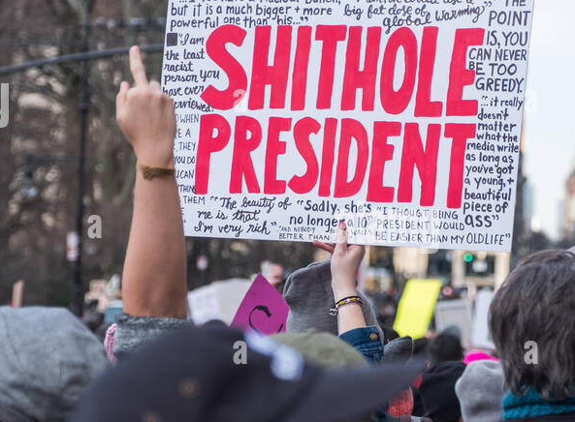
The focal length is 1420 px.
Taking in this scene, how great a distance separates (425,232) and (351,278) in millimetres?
625

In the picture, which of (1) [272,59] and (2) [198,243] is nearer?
(1) [272,59]

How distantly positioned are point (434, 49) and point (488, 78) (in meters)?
0.24

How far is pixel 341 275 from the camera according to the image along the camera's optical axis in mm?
4834

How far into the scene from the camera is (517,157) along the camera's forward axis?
5256 millimetres

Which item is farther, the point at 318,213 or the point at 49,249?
the point at 49,249

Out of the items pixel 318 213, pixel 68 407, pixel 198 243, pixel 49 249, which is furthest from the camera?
pixel 198 243

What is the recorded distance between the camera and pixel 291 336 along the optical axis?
331 cm

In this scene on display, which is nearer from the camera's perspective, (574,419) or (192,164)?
(574,419)

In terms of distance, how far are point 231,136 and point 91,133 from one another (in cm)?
3550

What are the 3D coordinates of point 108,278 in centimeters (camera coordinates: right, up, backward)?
(-483, -183, -3870)

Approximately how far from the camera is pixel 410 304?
12.5m

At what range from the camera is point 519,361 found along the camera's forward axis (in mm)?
3286

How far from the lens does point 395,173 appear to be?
5.46 meters

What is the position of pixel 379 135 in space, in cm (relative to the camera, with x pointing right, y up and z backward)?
(36, 30, -552)

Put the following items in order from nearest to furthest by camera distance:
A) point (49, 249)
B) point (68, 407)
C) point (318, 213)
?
1. point (68, 407)
2. point (318, 213)
3. point (49, 249)

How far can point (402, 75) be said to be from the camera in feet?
18.4

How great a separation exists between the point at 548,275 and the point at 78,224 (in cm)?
2404

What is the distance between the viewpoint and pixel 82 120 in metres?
25.7

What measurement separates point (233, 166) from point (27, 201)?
1177 inches

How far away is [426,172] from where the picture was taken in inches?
214

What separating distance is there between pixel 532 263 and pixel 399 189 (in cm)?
198

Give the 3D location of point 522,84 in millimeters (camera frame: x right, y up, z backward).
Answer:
(902, 488, -5442)
